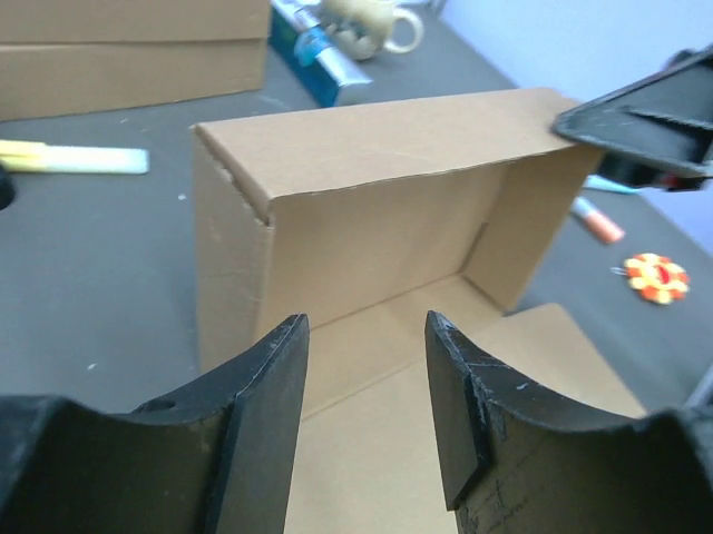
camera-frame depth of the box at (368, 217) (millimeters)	282
